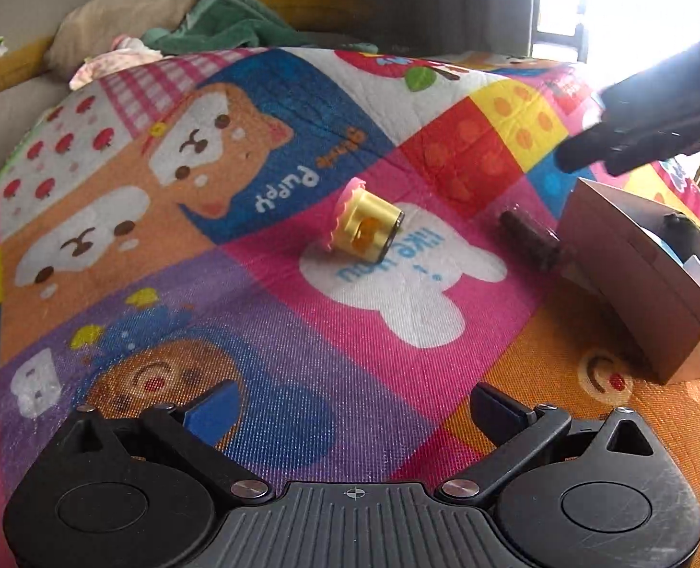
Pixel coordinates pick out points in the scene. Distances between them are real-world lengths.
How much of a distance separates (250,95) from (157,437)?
34.0 cm

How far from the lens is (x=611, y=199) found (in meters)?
0.289

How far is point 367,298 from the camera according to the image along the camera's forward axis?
222 mm

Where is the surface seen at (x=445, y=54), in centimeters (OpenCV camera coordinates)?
(21.5, -53.2, 68.3)

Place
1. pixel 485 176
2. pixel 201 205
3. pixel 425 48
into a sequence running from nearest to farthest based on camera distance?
pixel 201 205, pixel 485 176, pixel 425 48

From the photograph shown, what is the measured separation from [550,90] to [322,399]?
0.429m

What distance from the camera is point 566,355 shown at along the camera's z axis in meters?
0.190

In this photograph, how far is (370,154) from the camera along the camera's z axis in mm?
324

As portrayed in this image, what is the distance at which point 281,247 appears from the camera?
263 mm

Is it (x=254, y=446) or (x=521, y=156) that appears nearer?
(x=254, y=446)

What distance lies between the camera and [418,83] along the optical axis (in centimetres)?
31.7

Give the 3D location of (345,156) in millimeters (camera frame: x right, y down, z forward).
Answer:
(-4, -120, 323)

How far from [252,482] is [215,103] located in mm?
364

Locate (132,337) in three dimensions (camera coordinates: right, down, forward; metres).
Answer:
(-0.124, 0.029, 0.175)

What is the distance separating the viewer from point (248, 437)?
13.9 centimetres

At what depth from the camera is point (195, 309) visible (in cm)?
20.0

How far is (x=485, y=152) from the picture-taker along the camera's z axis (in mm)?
325

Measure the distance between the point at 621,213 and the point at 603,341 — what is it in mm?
110

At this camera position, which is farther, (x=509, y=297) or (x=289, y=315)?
(x=509, y=297)

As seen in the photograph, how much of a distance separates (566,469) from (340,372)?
124 mm

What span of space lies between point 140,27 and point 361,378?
884 mm

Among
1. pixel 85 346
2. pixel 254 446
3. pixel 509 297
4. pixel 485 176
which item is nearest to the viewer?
pixel 254 446

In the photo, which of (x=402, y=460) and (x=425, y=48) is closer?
(x=402, y=460)
